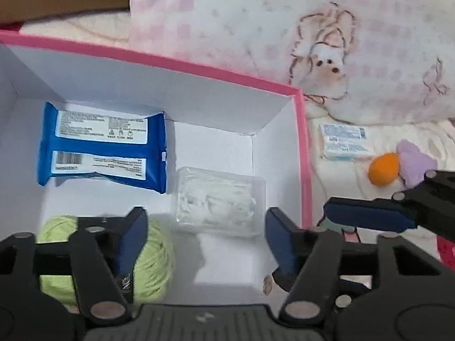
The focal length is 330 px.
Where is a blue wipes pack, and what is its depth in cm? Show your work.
Position in the image: (104, 147)
Endpoints: (39, 143), (166, 152)
Span in the image = sqrt((166 - 39)^2 + (152 - 143)^2) = 127 px
Real span ≈ 12.3 cm
Depth = focal length * real span / span in the image = 330 * 12.3 / 127 = 32.0 cm
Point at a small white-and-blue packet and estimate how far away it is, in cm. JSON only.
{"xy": [344, 140], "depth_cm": 38.3}
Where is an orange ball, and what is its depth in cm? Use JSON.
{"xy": [384, 169], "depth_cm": 37.8}
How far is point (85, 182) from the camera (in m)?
0.309
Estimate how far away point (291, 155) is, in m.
0.287
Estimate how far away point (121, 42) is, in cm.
36.8
